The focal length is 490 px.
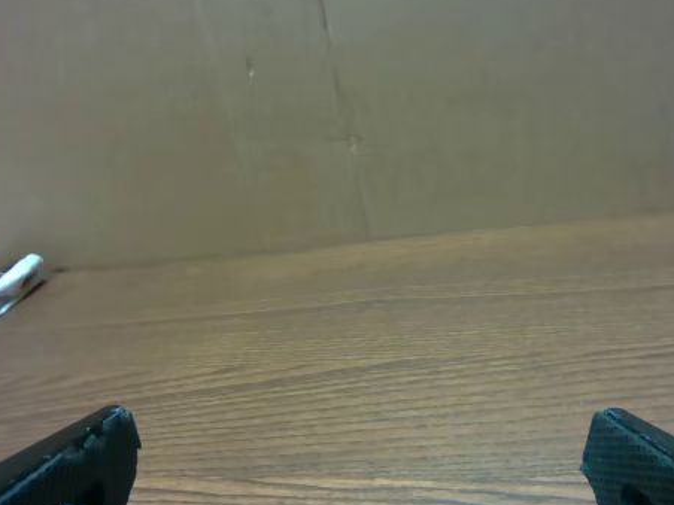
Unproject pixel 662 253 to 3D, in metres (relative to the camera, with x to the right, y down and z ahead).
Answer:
(0.332, 0.002, 0.473)

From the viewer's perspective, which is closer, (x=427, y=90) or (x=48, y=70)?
(x=427, y=90)

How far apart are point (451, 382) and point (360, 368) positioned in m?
0.08

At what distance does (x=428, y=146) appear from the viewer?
1.886 feet

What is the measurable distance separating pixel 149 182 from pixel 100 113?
103 mm

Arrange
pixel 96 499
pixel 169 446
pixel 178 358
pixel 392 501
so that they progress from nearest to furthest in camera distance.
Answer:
1. pixel 96 499
2. pixel 392 501
3. pixel 169 446
4. pixel 178 358

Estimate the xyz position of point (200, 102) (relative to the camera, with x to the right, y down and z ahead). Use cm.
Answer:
(-16.7, -18.6, 60.5)

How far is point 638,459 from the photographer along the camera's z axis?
75mm

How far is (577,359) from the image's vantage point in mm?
364

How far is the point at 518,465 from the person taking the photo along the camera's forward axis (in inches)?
11.46

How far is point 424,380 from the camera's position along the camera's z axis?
1.246 ft

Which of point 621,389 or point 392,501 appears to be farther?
point 621,389

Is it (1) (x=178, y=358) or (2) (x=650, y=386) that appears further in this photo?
(1) (x=178, y=358)

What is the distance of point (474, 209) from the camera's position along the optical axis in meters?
0.60

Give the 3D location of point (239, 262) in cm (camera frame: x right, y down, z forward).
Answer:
(-13.2, 1.4, 67.1)

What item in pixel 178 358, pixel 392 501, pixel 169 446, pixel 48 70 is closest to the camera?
pixel 392 501

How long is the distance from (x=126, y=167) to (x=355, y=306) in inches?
15.18

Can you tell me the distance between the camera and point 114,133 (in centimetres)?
64.8

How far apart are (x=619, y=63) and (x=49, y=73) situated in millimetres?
676

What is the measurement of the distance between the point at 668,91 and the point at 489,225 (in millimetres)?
238

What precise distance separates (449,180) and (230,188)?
0.939 feet

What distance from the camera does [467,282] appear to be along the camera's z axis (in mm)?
503

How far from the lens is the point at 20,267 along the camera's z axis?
0.71m
